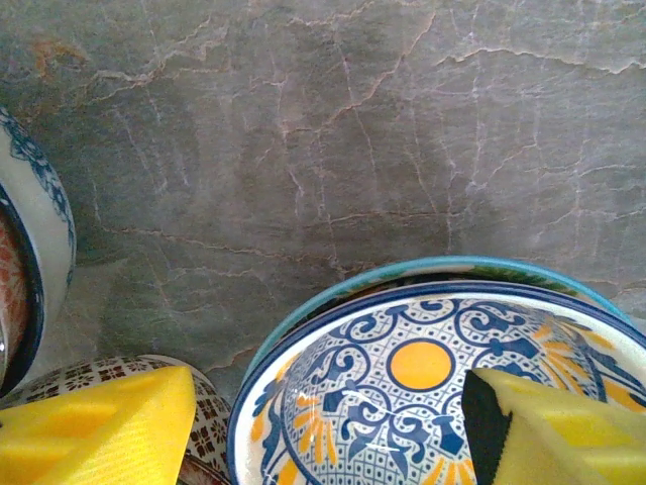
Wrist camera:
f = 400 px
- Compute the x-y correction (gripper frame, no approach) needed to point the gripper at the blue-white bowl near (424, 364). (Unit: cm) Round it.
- Right by 4 cm and down by 3 cm
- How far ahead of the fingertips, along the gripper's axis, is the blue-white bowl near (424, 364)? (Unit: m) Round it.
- Roughly 0.04 m
